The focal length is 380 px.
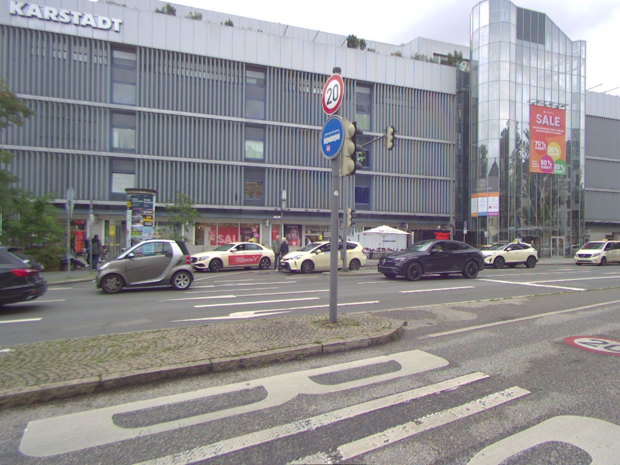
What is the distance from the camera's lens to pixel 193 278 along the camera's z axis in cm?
1222

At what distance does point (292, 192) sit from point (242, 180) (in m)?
4.98

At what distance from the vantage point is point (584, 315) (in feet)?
22.1

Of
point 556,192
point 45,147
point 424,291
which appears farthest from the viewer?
point 556,192

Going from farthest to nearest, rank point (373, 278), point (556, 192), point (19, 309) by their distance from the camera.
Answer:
point (556, 192) > point (373, 278) > point (19, 309)

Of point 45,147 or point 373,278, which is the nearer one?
point 373,278

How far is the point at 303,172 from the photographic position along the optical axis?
124ft

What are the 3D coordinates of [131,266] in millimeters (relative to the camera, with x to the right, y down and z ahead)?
(-5210, 958, 11495)

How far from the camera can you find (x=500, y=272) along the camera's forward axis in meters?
16.9

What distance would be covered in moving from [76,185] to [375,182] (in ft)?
89.4

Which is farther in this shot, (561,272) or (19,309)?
(561,272)

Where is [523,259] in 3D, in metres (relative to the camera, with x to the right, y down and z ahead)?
(13.88, 1.71, 23.98)

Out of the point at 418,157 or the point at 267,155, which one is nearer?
the point at 267,155

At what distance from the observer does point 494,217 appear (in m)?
37.4

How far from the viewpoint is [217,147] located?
3646 centimetres

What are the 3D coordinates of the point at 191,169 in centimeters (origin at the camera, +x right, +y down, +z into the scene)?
(-1081, -556, 3579)

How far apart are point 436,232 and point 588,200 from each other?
1054 inches

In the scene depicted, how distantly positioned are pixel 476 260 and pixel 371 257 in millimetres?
15235

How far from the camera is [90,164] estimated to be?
33524mm

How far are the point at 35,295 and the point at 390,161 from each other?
121 feet

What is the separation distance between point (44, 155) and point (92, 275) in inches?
909

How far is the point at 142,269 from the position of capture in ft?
38.2

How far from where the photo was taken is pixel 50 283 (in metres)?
8.27
